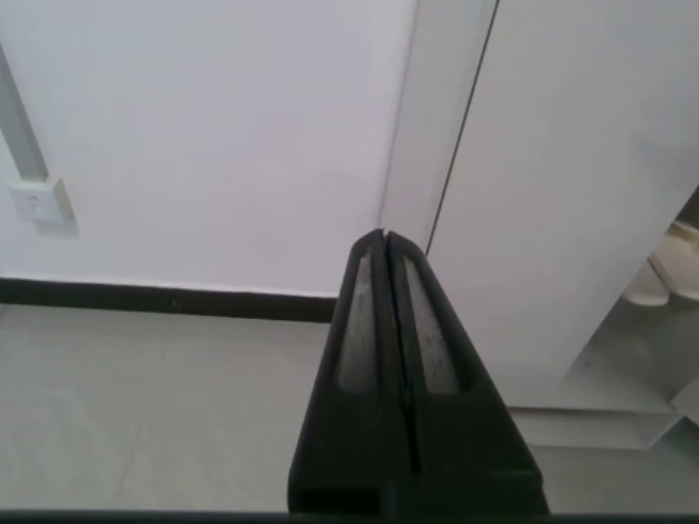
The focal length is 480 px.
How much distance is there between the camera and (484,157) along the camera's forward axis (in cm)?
48.5

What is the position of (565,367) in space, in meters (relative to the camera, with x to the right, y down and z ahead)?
(0.342, 0.168, 0.748)

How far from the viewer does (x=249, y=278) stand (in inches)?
38.87

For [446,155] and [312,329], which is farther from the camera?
[312,329]

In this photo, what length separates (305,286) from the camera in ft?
3.307

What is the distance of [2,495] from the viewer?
75.1 cm

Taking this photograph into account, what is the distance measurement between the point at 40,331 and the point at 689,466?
137.4 cm

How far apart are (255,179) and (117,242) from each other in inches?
12.31

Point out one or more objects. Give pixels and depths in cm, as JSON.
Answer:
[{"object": "floor", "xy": [144, 408], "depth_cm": 88.0}]

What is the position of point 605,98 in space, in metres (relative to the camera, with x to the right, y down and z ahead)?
(0.243, -0.157, 0.452)

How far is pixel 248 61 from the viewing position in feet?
2.319

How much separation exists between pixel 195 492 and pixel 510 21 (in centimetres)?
81.9

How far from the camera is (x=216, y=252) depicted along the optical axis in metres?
0.936

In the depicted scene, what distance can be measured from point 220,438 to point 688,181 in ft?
2.679

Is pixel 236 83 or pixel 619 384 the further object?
pixel 619 384

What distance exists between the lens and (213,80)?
72.3 centimetres

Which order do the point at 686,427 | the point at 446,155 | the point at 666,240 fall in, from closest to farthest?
the point at 446,155 < the point at 666,240 < the point at 686,427

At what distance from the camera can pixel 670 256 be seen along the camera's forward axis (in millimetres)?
784
